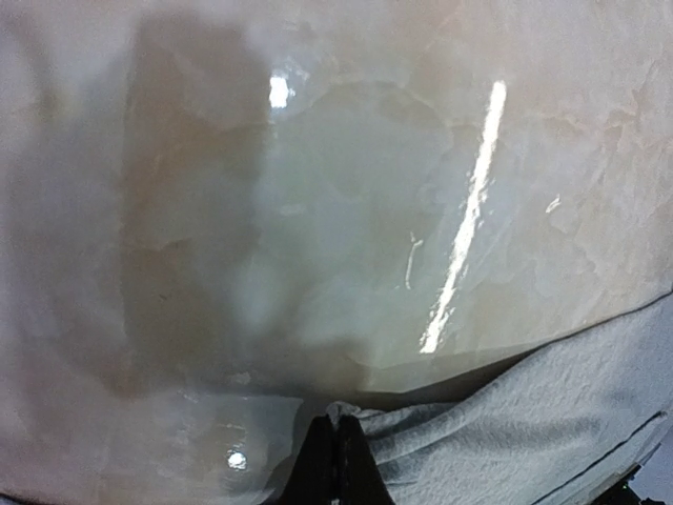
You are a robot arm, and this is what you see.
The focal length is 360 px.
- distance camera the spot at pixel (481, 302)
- 11.0 centimetres
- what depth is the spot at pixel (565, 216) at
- 10.8 centimetres
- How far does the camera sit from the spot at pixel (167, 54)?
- 6.1 centimetres
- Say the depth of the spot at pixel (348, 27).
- 7.0 centimetres
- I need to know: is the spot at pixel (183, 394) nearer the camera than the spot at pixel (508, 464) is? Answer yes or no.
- Yes
